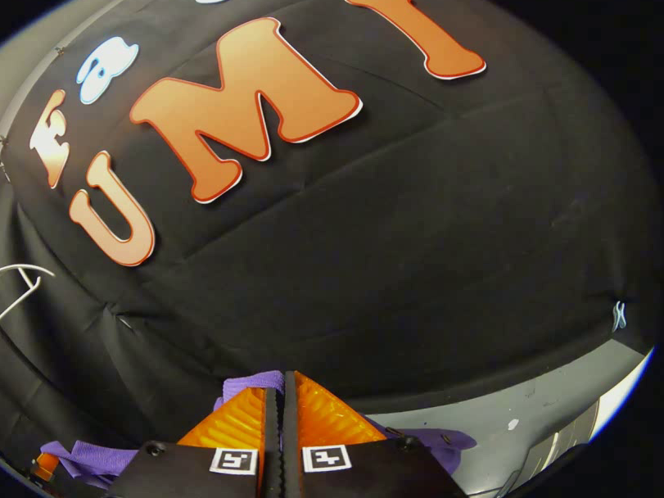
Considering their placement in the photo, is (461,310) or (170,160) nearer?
(170,160)

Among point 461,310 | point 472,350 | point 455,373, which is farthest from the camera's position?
point 455,373

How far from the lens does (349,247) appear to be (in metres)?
0.523

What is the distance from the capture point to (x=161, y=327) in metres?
0.765

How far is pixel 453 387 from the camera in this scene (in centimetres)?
87.4

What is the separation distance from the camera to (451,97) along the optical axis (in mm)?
372

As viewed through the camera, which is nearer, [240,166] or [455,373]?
[240,166]

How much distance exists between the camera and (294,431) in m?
0.077

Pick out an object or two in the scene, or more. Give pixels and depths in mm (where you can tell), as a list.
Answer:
- pale floor strip [527,429]
- black wall cloth [404,249]: 520 mm
- purple garment [249,382]

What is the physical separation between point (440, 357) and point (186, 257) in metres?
0.801

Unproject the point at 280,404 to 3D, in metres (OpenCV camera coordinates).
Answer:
(-0.020, 0.082, 0.101)

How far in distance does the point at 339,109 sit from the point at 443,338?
2.227 ft

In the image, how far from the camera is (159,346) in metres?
0.742

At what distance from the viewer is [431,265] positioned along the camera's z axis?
21.04 inches

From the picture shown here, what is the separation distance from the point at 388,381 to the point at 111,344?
100.1 centimetres

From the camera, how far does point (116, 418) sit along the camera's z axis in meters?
0.506

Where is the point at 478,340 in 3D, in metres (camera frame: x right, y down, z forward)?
(0.465, 0.295, 0.668)

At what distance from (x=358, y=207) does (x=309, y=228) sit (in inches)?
4.17
